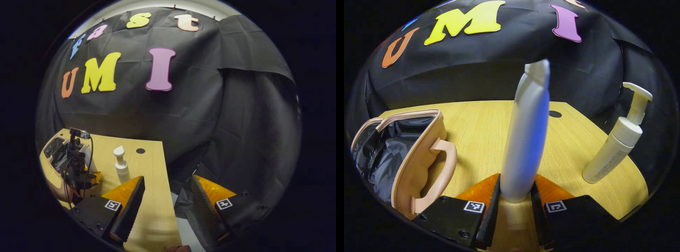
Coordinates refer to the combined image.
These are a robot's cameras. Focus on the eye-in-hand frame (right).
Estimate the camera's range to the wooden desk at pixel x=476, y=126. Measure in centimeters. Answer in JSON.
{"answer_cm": 26.7}
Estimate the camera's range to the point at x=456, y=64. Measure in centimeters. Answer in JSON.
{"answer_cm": 31.8}
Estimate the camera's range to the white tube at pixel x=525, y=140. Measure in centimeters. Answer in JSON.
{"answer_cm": 7.2}
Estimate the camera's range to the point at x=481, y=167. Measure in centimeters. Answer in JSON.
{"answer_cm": 16.3}
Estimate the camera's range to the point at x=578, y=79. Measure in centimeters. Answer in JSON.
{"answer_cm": 38.8}
